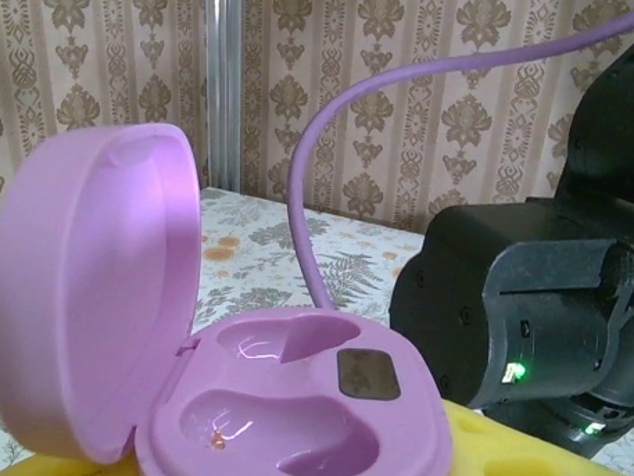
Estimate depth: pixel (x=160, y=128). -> 0.078 metres
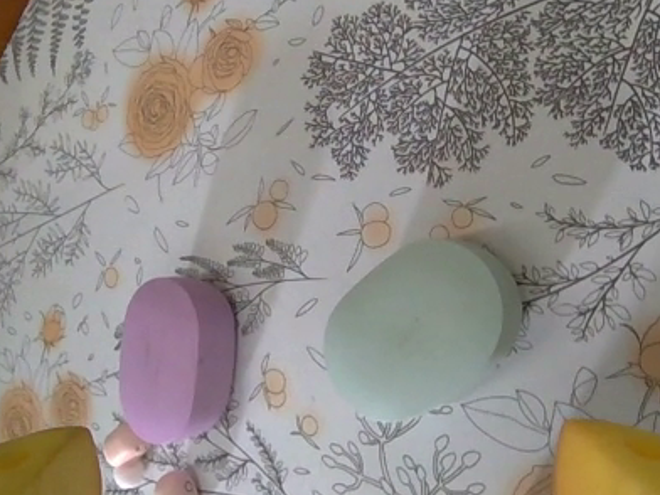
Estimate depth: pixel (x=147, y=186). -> 0.281 metres
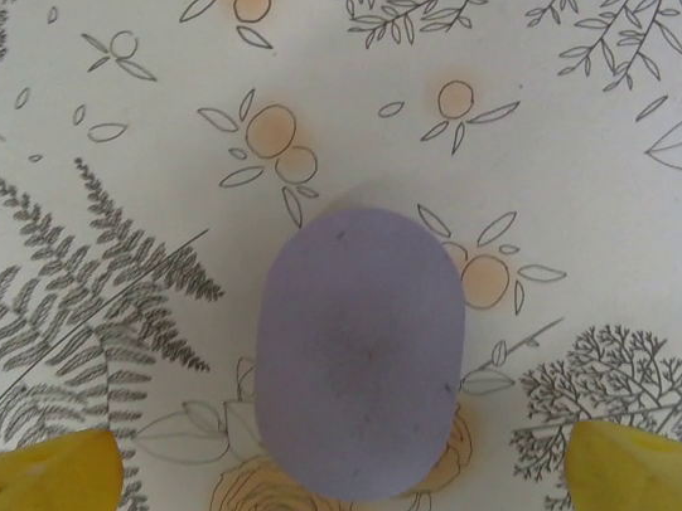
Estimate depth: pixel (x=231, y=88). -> 0.117 metres
